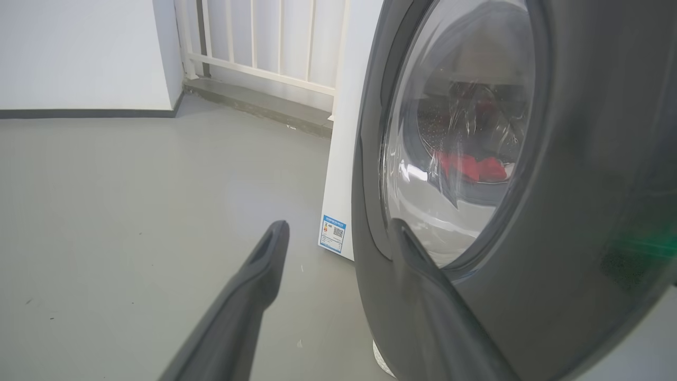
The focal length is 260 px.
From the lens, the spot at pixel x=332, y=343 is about 528 mm away.
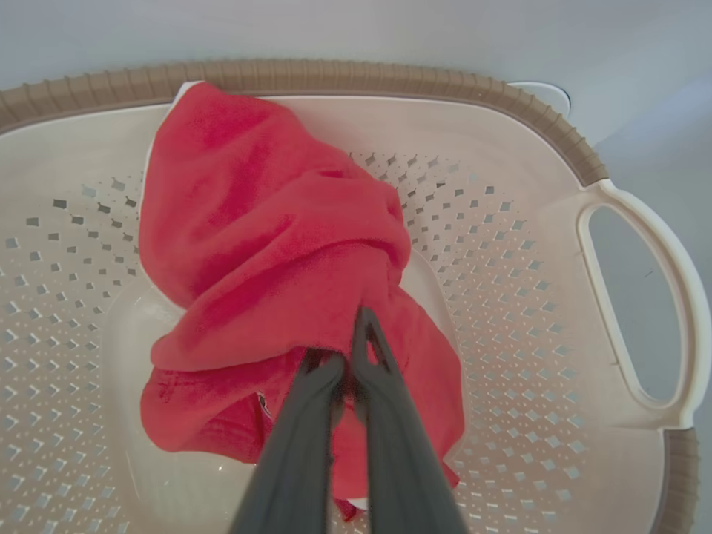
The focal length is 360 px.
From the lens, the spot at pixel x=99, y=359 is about 228 mm away.
